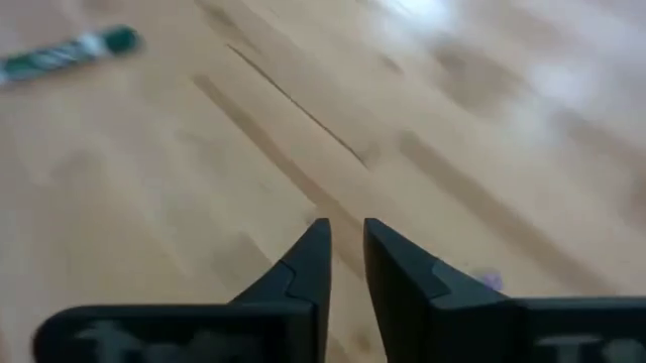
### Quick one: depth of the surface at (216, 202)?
Approximately 21.4 cm.

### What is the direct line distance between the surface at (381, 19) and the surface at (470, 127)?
Approximately 13.2 cm.

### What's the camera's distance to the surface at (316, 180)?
Approximately 21.8 cm.

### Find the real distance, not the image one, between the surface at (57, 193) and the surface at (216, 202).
Approximately 11.4 cm.

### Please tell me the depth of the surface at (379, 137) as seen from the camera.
Approximately 23.2 cm.

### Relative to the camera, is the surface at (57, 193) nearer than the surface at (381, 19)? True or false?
True.

